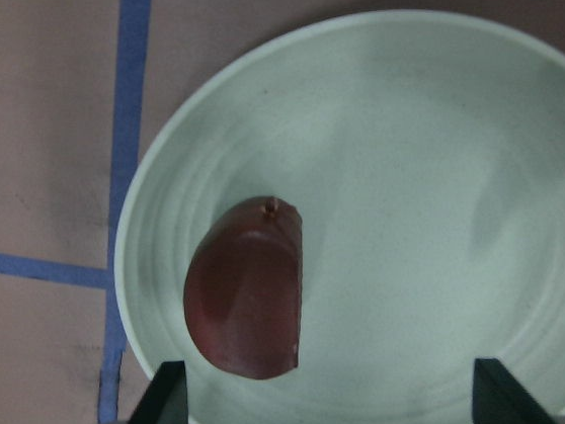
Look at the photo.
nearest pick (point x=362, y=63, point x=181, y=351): point x=362, y=63
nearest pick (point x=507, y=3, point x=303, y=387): point x=507, y=3
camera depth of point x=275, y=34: 161 millimeters
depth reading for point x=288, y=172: 179 millimeters
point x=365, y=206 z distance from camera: 184 millimeters
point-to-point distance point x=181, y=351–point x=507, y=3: 182 millimeters
